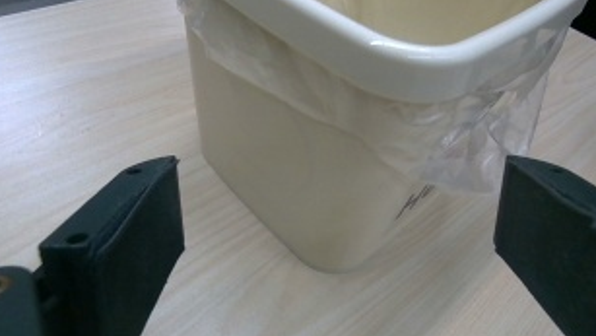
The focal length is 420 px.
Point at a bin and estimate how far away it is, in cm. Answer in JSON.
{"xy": [354, 101], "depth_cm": 14.5}
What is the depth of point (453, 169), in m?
0.178
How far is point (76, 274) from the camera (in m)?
0.063
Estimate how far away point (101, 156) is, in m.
0.272
